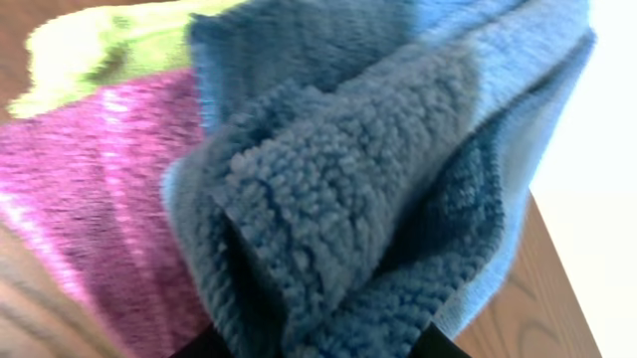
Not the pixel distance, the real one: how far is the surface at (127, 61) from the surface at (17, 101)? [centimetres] Just about 4.5 centimetres.
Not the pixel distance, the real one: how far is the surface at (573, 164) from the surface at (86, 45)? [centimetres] Just about 37.8 centimetres.
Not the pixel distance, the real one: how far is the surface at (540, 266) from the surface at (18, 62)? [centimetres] Just about 45.1 centimetres.
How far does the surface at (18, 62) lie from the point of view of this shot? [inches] Maybe 4.7 inches.
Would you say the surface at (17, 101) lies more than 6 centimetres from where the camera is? yes
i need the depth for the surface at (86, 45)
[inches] I'd estimate 4.4 inches.
